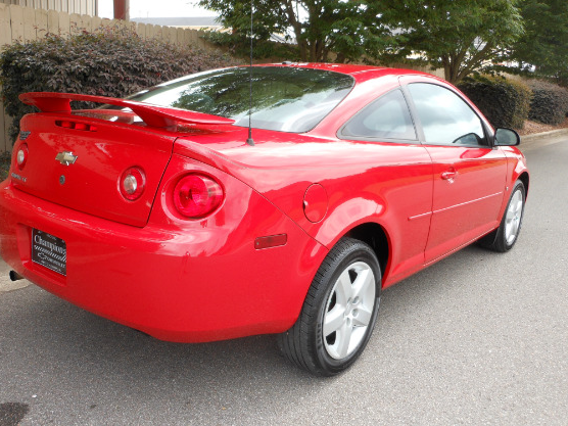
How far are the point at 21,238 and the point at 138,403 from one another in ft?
2.99

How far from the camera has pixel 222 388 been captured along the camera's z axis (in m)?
2.65

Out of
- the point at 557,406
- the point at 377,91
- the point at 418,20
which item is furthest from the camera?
the point at 418,20

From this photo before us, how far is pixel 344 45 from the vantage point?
357 inches

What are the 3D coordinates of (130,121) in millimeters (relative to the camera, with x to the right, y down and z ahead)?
(-672, -401, 2508)

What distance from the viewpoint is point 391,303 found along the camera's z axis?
380 centimetres

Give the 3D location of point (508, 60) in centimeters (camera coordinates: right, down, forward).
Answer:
(587, -399, 1525)

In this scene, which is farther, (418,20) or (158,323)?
(418,20)

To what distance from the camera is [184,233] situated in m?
2.14

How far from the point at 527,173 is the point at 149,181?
4028 millimetres

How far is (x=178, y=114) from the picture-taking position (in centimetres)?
233

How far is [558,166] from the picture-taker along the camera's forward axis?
11.3 metres

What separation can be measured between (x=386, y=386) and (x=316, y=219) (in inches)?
36.1

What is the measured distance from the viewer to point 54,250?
2449 millimetres

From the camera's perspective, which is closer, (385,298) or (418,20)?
(385,298)

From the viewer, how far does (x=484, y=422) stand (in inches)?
97.7

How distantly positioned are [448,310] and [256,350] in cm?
141

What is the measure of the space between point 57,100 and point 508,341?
272 cm

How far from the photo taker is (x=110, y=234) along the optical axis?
7.27ft

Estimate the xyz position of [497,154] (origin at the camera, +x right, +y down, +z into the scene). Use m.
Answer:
(1.60, -0.44, 4.36)

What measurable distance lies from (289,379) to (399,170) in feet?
3.99

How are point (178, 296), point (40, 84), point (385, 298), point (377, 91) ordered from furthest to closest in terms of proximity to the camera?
point (40, 84)
point (385, 298)
point (377, 91)
point (178, 296)

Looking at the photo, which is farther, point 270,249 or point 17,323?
point 17,323
